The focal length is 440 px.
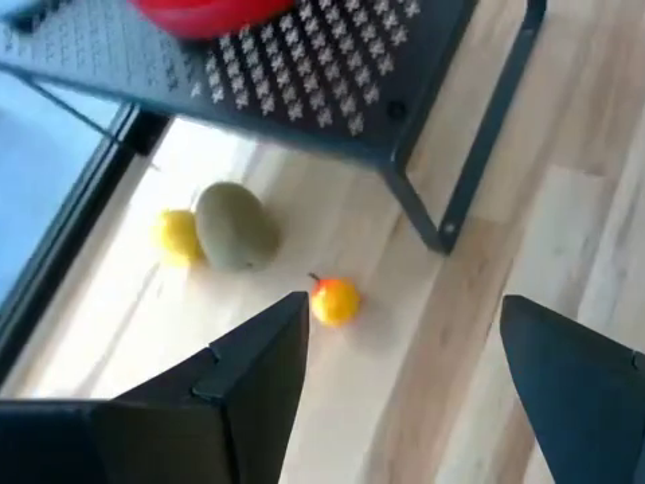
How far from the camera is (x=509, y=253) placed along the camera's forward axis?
27.4 centimetres

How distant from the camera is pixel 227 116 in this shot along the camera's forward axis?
217 millimetres

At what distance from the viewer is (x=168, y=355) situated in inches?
13.63

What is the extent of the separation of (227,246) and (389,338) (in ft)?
0.419

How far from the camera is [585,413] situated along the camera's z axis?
6.8 centimetres

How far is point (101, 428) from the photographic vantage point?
3.8 centimetres

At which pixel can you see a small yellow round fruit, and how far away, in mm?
(178, 235), 339 mm

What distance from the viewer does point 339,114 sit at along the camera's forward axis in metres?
0.192

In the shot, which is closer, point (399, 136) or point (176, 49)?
point (399, 136)

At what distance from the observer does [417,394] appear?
267 millimetres

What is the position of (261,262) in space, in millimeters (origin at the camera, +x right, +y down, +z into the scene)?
(-44, 15, 325)

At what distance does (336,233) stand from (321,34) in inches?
5.85

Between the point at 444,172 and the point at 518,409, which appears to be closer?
the point at 518,409

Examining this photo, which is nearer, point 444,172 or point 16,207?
point 444,172

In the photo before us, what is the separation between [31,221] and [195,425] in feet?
6.932

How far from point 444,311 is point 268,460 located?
217mm

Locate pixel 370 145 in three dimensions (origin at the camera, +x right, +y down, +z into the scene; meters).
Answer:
(0.020, -0.040, 0.180)

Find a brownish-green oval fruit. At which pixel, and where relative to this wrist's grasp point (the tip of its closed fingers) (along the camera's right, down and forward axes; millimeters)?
(235, 225), offset (-81, -32, 203)

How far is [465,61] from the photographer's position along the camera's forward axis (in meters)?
0.336
